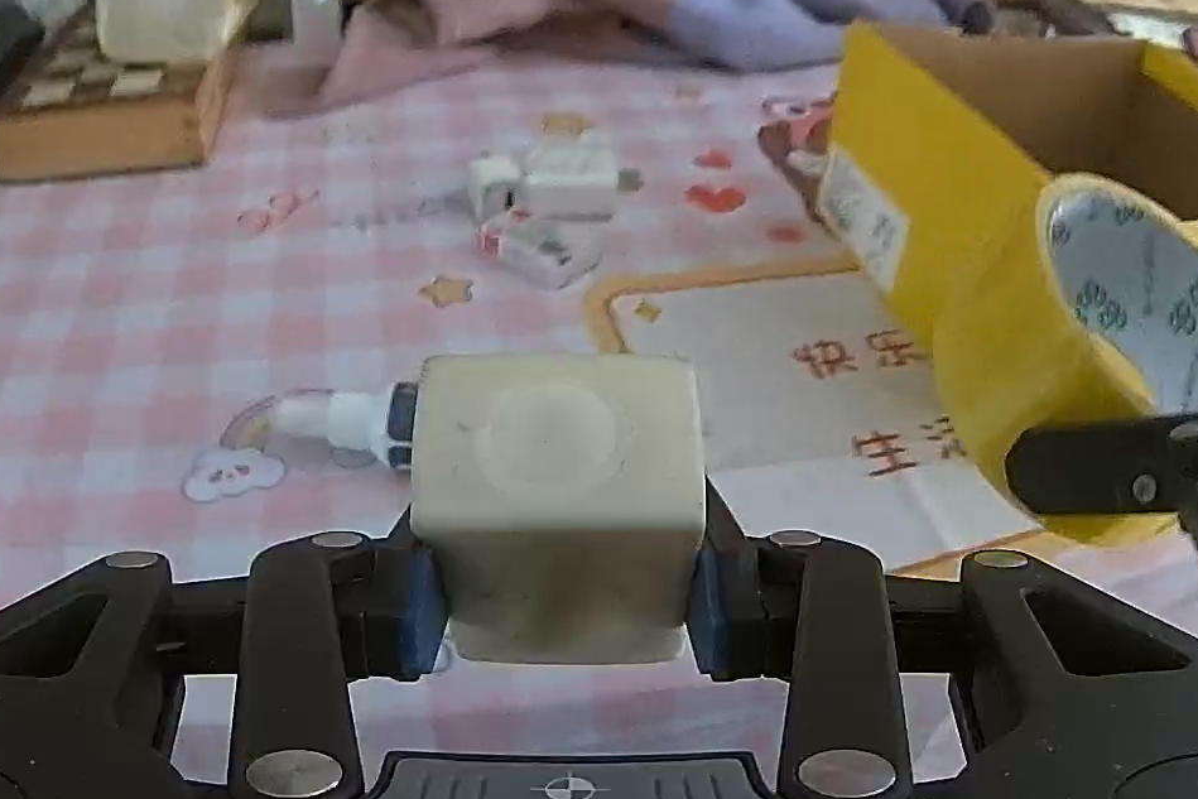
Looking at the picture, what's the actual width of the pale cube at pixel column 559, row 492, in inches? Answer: Roughly 1.4 in.
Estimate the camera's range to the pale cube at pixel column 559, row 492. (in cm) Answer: Roughly 11.1 cm.
